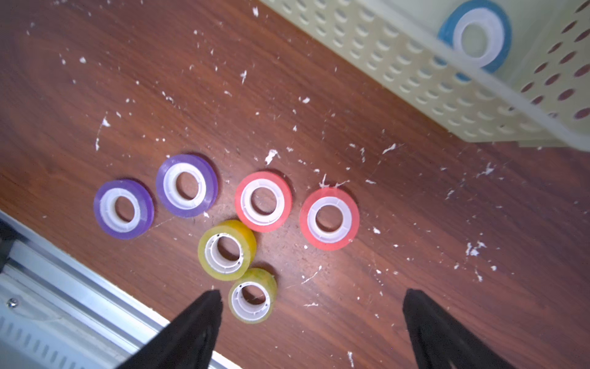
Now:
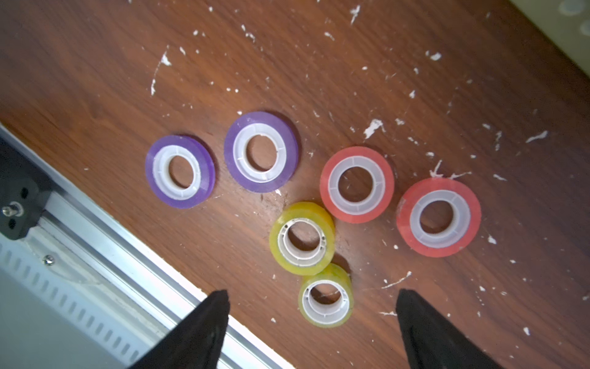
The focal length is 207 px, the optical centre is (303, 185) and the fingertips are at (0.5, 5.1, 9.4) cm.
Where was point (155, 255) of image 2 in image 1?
[109, 284]
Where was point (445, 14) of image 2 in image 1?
[306, 71]
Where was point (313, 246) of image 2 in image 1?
[238, 255]
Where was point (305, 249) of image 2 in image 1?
[234, 259]
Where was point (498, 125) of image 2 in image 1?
[360, 144]
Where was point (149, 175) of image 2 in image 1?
[97, 215]
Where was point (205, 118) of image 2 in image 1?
[141, 163]
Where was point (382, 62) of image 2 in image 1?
[269, 108]
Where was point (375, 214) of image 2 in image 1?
[280, 222]
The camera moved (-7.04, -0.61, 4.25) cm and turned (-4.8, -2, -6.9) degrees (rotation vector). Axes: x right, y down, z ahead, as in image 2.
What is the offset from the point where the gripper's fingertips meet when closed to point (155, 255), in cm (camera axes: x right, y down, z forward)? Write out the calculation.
In image 1: (109, 284)
Lens distortion: small
Corrected for the turn = (109, 284) rotated by (4.8, 2, 6.9) degrees = (119, 239)
Disparity in x = 119 - 155 = -36 px
Pixels from centre = 119 - 303 = -184 px
Depth = (focal length * move right - pixels from centre * move ahead) / disparity = (207 * (-7.04) - (-184) * 4.25) / (-36) = (-1457.28 - (-782)) / (-36) = -675.28 / (-36) = 18.8 cm
Right of the camera ≈ -13.5 cm
Down from the camera ≈ 6.0 cm
Offset = (right, down, depth) - fingertips = (-13.5, 6.0, 18.8) - (0.5, 5.1, 9.4) = (-14.0, 0.9, 9.4) cm
If I closed now, would that point be between the fingertips? no
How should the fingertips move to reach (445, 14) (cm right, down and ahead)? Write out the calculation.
In image 1: (306, 71)
Lens distortion: small
Corrected for the turn = (306, 71) rotated by (4.8, 2, 6.9) degrees = (329, 49)
Disparity in x = 329 - 445 = -116 px
Pixels from centre = 329 - 303 = 26 px
Depth = (focal length * move right - pixels from centre * move ahead) / disparity = (207 * (-7.04) - 26 * 4.25) / (-116) = (-1457.28 - 110.5) / (-116) = -1567.78 / (-116) = 13.5 cm
Right of the camera ≈ 9.2 cm
Down from the camera ≈ -10.5 cm
Offset = (right, down, depth) - fingertips = (9.2, -10.5, 13.5) - (0.5, 5.1, 9.4) = (8.7, -15.6, 4.1) cm
If I closed now, would that point be between the fingertips? no
